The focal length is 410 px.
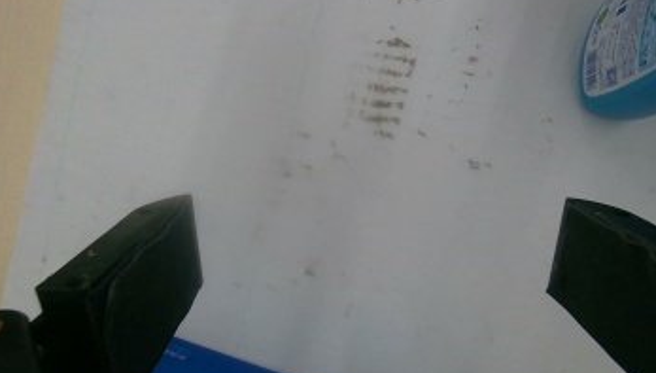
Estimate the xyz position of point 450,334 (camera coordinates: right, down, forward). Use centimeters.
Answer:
(9.1, 10.9, 29.7)

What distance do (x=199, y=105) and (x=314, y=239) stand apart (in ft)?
0.45

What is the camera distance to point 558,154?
0.942 ft

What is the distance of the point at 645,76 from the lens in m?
0.21

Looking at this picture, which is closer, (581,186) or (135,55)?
(581,186)

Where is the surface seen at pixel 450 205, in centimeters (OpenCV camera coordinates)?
(8.9, 1.4, 29.7)

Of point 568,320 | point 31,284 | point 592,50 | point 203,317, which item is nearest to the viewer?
point 592,50

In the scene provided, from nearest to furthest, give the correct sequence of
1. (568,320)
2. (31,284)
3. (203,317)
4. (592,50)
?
(592,50)
(568,320)
(203,317)
(31,284)

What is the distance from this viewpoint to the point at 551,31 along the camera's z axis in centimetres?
28.7

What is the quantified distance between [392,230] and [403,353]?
9.3 cm

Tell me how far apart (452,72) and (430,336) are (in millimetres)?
193

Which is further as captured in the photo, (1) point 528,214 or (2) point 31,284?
(2) point 31,284

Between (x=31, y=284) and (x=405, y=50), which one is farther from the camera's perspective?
(x=31, y=284)

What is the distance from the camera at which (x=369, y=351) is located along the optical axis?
1.000 ft

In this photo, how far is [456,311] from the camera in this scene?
0.973 feet

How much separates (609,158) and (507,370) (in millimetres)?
168

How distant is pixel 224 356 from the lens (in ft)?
1.03

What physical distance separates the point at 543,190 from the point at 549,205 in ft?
0.04

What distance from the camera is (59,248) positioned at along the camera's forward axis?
0.34 meters

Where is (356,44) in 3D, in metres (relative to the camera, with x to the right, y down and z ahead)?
(0.021, -0.104, 0.305)

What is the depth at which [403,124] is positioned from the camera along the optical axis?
300mm

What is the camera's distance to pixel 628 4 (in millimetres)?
235

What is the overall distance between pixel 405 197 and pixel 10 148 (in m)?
0.34
